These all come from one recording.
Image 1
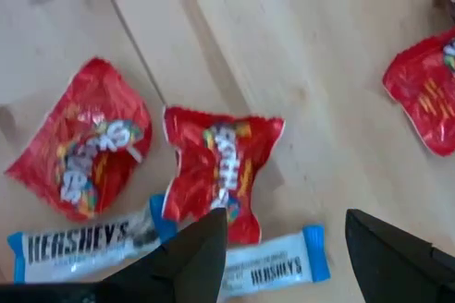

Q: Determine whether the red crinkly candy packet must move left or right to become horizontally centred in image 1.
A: Right.
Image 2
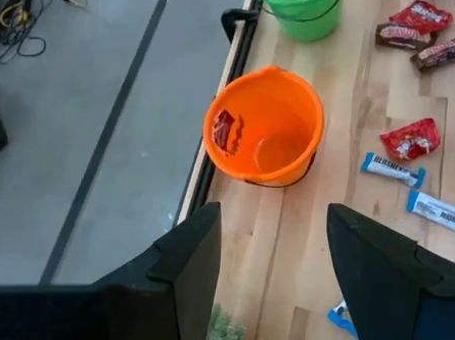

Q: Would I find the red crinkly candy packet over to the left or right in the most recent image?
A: Right.
